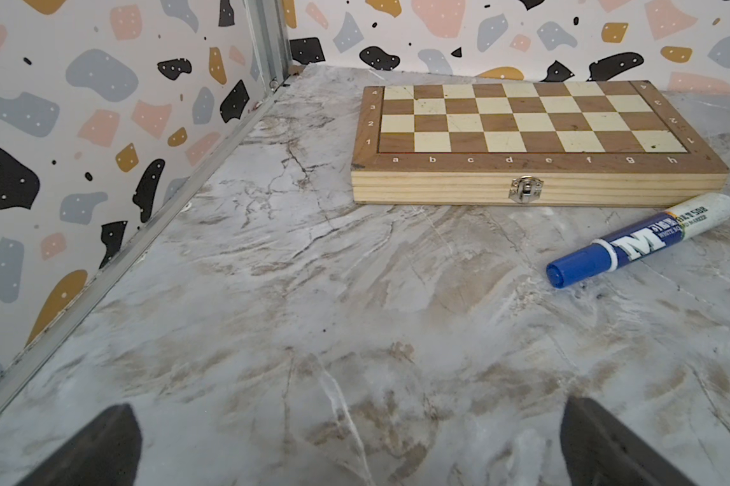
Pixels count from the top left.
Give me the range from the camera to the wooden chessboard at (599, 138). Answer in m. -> 0.300 metres
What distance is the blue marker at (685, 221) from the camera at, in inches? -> 9.9 inches
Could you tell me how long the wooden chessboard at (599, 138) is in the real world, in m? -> 0.240 metres
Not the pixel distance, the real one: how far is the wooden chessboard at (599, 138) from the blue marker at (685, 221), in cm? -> 7.3 centimetres
